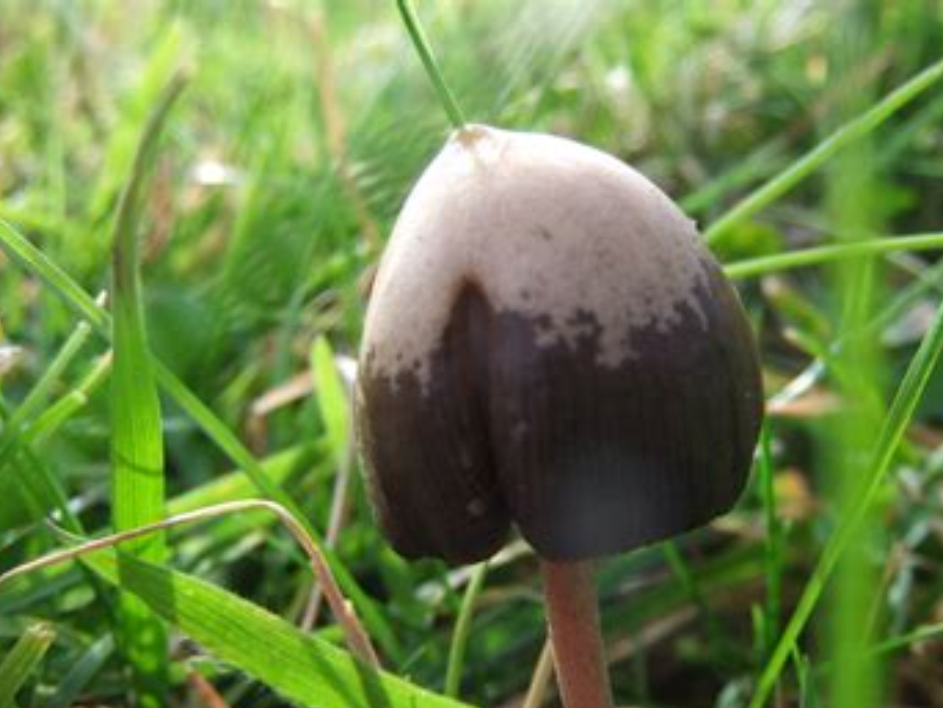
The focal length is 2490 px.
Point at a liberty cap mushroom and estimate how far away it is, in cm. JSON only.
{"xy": [550, 356], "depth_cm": 8.8}
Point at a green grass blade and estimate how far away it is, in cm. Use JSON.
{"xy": [834, 144], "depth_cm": 11.4}
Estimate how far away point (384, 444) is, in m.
0.091
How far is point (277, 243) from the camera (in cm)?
13.2
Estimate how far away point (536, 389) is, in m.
0.089
